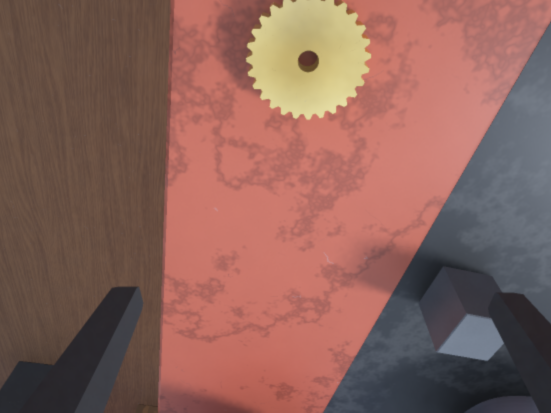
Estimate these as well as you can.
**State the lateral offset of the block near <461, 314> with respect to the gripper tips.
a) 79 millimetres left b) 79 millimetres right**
b) 79 millimetres right

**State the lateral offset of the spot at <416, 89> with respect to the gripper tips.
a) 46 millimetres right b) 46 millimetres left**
a) 46 millimetres right

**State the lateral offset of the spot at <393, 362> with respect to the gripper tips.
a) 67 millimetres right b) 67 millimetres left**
a) 67 millimetres right

